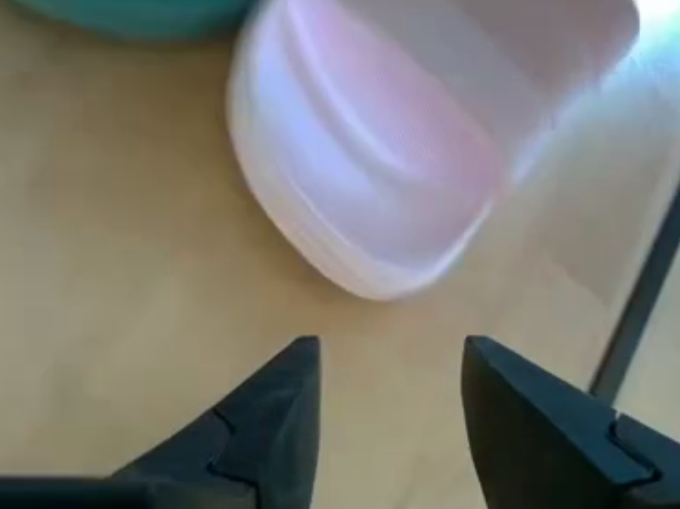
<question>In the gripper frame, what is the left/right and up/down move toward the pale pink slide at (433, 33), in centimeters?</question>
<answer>right: 2.3; up: 5.9</answer>
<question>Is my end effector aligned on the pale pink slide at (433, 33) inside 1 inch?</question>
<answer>nope</answer>
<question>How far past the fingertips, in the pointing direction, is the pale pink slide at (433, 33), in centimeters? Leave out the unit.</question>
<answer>9.6</answer>
